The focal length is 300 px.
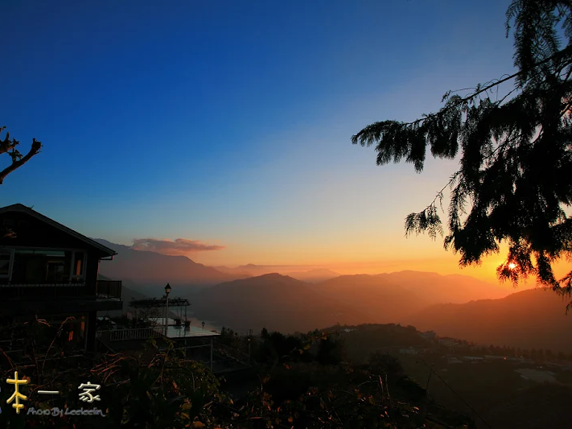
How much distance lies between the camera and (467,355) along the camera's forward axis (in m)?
42.5

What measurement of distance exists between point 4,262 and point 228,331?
17.9 meters

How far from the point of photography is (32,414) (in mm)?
2218

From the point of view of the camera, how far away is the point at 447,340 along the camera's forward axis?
55525 millimetres

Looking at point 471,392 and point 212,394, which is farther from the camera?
point 471,392

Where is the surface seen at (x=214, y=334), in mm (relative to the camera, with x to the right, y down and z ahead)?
(-4303, 7162, 18007)

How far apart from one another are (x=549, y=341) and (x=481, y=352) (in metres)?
51.6

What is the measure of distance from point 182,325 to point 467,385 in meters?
27.9

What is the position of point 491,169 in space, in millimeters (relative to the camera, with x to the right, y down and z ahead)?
(2148, -470, 3227)

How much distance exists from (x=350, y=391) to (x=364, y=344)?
54.5m

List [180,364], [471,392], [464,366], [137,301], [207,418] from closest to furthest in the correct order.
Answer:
[207,418] → [180,364] → [137,301] → [471,392] → [464,366]

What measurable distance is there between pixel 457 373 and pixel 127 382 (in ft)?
134

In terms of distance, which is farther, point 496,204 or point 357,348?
point 357,348

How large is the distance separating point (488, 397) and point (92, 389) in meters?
33.0

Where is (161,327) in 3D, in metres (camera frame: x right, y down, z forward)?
(-7.90, 7.16, 18.95)

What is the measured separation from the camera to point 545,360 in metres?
40.7

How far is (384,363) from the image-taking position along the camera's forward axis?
21890 millimetres

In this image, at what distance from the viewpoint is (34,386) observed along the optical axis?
246 cm

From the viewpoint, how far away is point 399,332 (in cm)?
5859

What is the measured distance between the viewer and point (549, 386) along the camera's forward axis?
27761 mm

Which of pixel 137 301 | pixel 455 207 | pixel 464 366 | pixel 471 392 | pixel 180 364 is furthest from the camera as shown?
pixel 464 366

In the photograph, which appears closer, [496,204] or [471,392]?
[496,204]

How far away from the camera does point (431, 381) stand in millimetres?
30208
